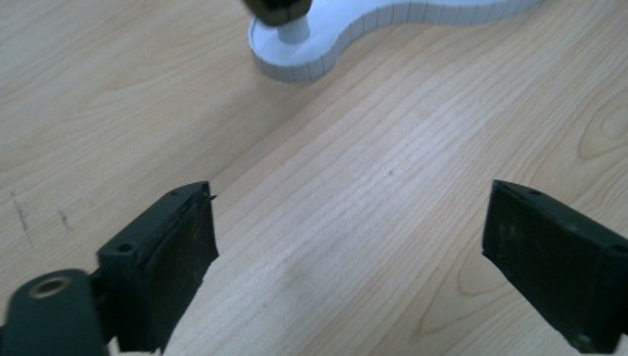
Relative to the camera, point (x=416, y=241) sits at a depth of 162 millimeters.
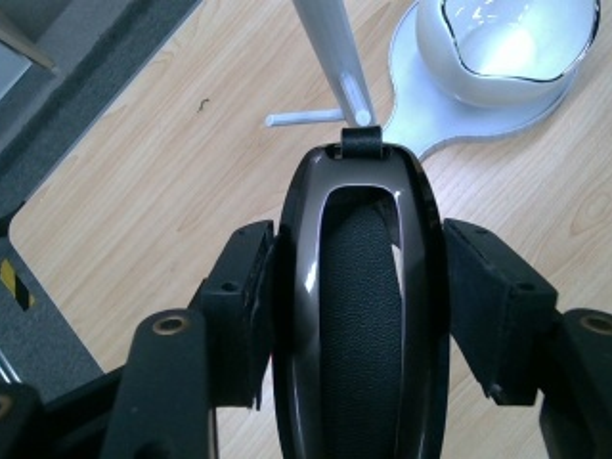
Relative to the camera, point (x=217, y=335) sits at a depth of 75 millimeters.
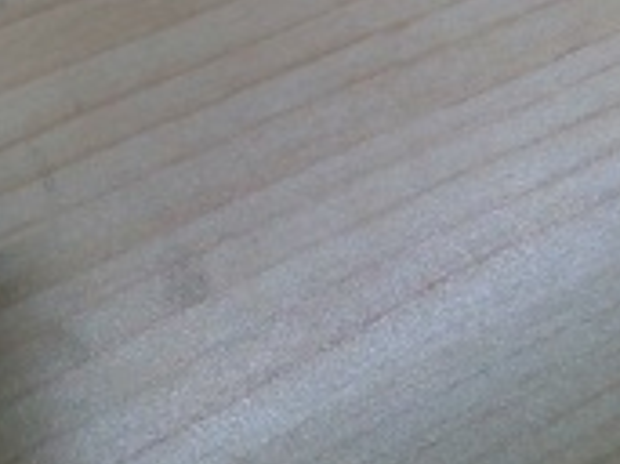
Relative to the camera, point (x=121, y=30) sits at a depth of 113 millimeters.
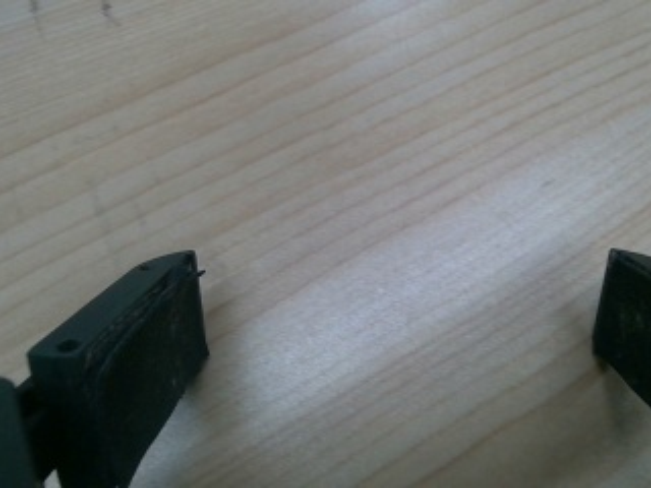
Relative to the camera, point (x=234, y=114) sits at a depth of 125 millimeters.
